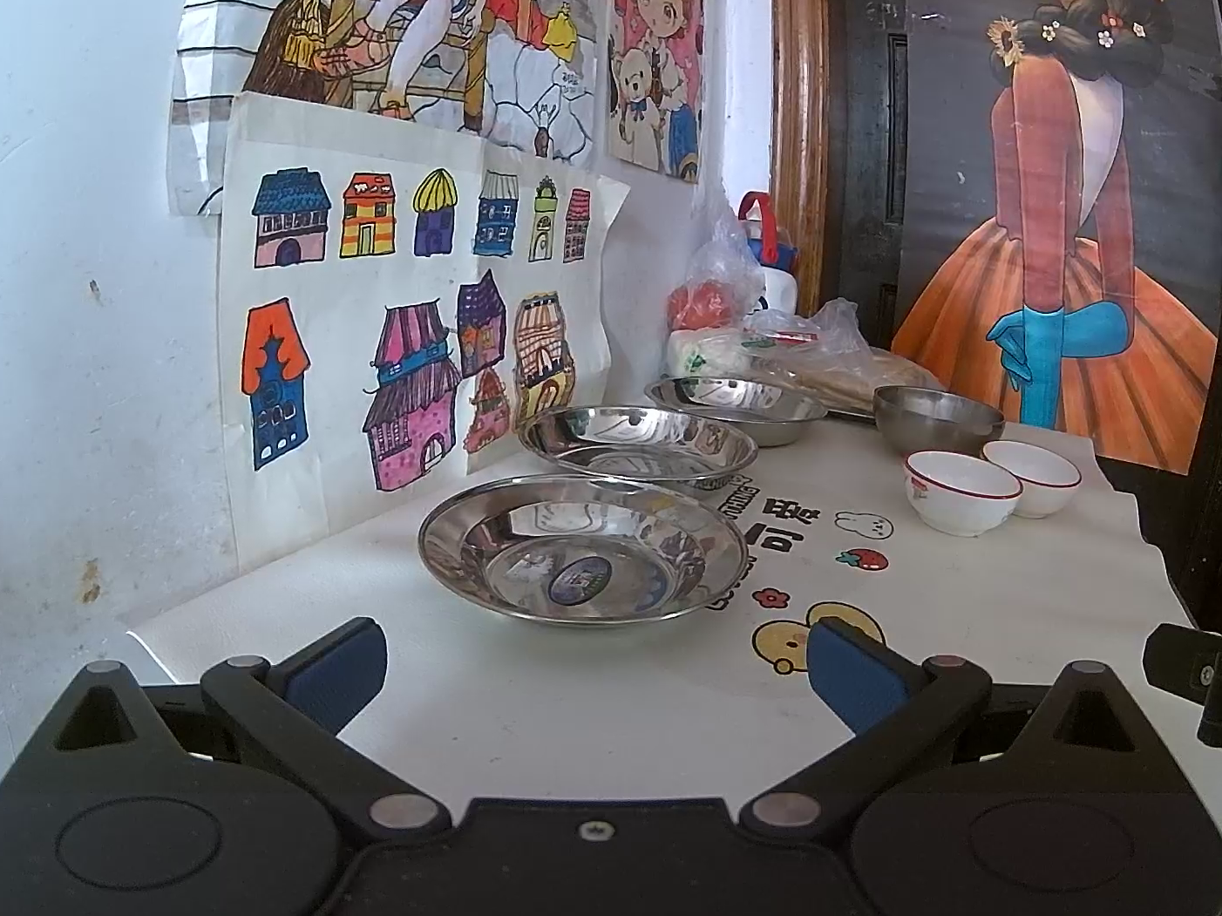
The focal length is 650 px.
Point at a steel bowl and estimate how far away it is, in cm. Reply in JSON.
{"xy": [538, 548], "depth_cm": 35.1}
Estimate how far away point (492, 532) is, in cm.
34.3
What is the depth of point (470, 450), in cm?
44.8
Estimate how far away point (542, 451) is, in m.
0.415
